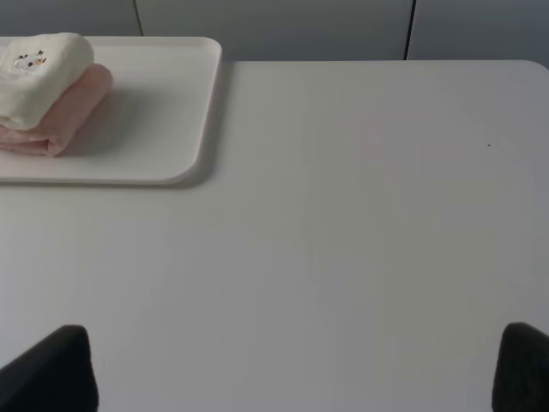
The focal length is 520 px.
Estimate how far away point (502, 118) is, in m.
0.574
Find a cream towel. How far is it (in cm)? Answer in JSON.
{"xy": [40, 64], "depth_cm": 54.5}
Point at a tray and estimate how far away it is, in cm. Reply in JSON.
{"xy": [143, 136], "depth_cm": 56.3}
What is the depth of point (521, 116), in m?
0.577
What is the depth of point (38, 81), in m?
0.522
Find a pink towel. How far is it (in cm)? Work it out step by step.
Pixel: (48, 139)
Edge pixels: (12, 150), (111, 85)
Span in the image = √((111 - 12)² + (150 - 85)²) = 118 px
Real span ≈ 13.0 cm
Depth = focal length × real span / span in the image = 520 × 13.0 / 118 = 57.3 cm
